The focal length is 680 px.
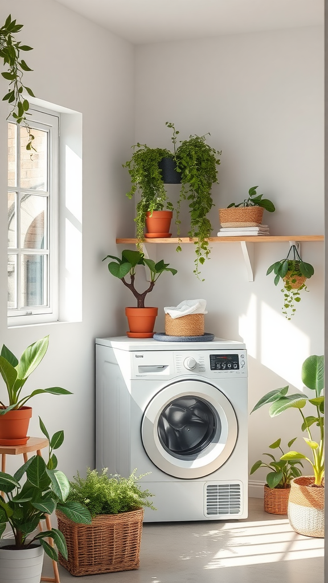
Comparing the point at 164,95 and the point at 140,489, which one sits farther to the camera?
the point at 164,95

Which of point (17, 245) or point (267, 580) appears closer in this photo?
point (267, 580)

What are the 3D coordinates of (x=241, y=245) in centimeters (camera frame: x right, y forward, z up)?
(44, 385, 26)

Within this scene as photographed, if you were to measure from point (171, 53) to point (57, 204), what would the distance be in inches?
48.5

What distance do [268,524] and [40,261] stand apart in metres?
1.80

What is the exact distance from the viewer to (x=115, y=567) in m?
2.87

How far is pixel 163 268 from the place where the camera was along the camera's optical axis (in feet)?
12.7

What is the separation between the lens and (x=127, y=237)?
413 centimetres

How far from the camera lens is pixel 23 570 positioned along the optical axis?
2.41 metres

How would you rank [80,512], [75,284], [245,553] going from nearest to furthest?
[80,512], [245,553], [75,284]

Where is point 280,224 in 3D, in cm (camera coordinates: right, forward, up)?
(66, 386, 38)

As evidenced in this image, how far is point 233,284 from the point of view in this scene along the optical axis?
4.00 metres

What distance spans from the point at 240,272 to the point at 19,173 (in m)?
1.41

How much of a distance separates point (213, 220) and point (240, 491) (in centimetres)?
155

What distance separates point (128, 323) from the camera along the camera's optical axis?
400 centimetres

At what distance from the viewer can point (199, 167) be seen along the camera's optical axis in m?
3.74

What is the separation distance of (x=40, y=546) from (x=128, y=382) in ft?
3.68

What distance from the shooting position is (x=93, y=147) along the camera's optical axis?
12.2 feet

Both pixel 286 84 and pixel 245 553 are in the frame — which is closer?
pixel 245 553

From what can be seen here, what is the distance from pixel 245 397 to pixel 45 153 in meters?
1.63

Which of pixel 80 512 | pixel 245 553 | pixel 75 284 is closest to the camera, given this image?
pixel 80 512

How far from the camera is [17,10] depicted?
3.08 meters

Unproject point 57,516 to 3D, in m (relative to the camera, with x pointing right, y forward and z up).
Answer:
(-0.46, 2.94, -0.97)
